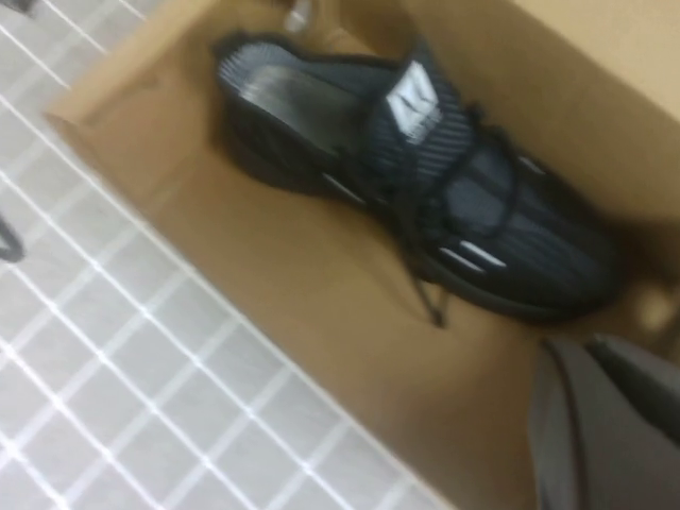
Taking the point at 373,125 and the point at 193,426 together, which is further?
the point at 193,426

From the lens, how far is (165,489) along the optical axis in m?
0.39

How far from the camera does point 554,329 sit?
404 mm

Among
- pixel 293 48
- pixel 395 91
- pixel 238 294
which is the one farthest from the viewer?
pixel 238 294

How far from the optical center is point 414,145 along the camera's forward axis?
344mm

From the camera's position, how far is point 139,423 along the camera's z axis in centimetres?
40.3

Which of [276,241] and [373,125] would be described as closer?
[373,125]

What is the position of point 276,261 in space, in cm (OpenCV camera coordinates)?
(-3.6, 0.0, 42.7)

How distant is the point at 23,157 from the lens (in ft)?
1.51

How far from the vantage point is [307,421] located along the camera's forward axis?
1.305 ft

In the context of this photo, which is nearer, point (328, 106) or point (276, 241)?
point (328, 106)

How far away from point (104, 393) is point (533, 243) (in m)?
0.28

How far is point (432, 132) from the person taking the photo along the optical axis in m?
0.35

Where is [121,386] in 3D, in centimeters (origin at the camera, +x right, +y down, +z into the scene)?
(-13.4, 7.9, 41.0)

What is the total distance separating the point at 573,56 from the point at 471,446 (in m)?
0.23

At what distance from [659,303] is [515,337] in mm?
93

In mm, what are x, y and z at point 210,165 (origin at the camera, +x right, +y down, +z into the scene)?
(-84, -68, 449)

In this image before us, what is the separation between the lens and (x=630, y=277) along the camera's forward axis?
0.41m

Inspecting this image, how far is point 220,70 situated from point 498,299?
204mm

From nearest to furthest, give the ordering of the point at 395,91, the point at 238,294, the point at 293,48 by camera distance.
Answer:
the point at 395,91
the point at 293,48
the point at 238,294

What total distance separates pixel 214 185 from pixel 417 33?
0.552 feet

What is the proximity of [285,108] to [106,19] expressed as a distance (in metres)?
0.22

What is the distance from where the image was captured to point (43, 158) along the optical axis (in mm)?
461
